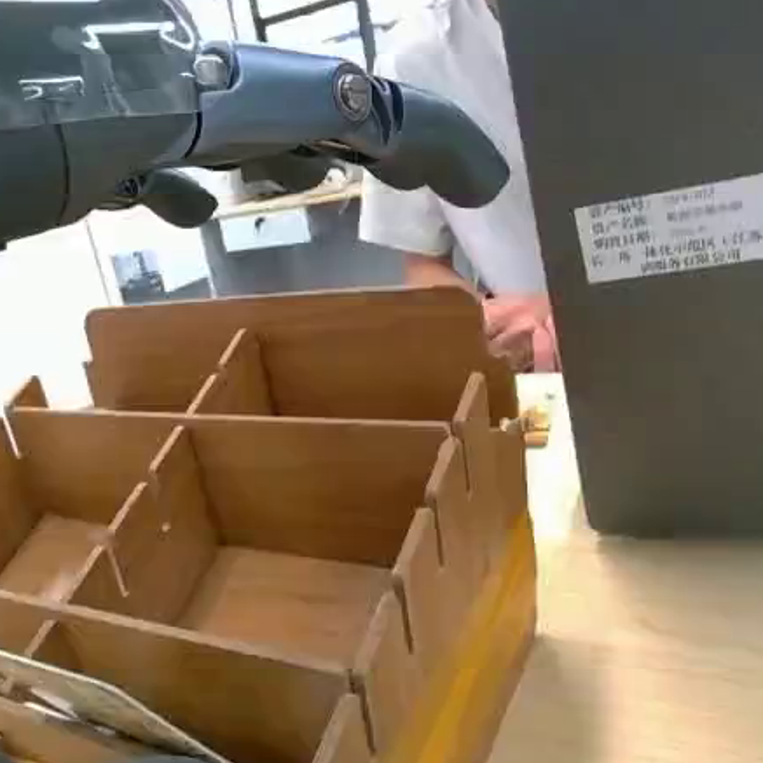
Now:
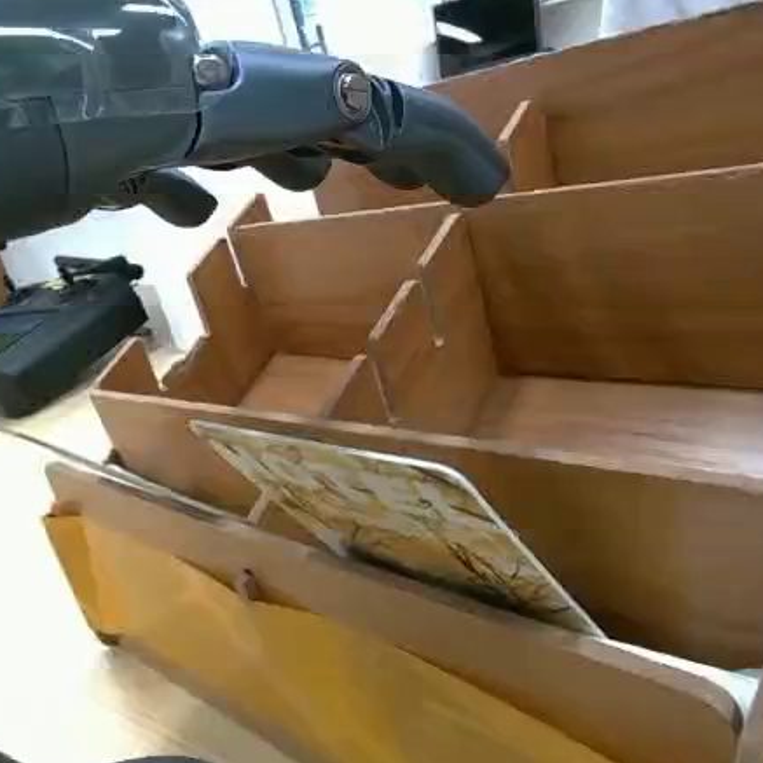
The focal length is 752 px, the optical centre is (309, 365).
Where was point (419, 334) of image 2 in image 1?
[150, 523]
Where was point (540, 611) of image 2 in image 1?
[204, 758]
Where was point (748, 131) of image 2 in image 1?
[386, 372]
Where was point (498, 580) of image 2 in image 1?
[163, 739]
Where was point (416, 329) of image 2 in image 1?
[146, 520]
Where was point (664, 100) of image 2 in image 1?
[333, 343]
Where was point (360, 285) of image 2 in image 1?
[114, 467]
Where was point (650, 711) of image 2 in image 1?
out of view
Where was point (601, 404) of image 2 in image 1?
[287, 571]
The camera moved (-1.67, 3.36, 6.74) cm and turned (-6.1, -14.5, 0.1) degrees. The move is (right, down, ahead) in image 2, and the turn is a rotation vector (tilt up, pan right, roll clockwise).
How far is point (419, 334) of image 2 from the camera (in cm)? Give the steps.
Same point in image 1: (150, 523)
Lens distortion: small
Corrected for the turn = (150, 523) rotated by (6.1, 14.5, -0.1) degrees = (344, 438)
Parallax in y = 438 − 334 = 104 px
Pixels from centre = 438 − 365 = 73 px
Depth = (focal length × move down − pixels from centre × move ahead) / parallax = (752 × 3.36 − 73 × 6.74) / 104 = (2526.72 − 492.02) / 104 = 2034.7 / 104 = 19.6 cm
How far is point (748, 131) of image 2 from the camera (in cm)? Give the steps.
Same point in image 1: (386, 372)
Lens distortion: small
Corrected for the turn = (386, 372) rotated by (6.1, 14.5, -0.1) degrees = (589, 289)
Parallax in x = 589 − 748 = -159 px
Pixels from centre = 589 − 309 = 280 px
Depth = (focal length × move right − pixels from centre × move ahead) / parallax = (752 × (-1.67) − 280 × 6.74) / (-159) = (-1255.84 − 1887.2) / (-159) = -3143.04 / (-159) = 19.8 cm
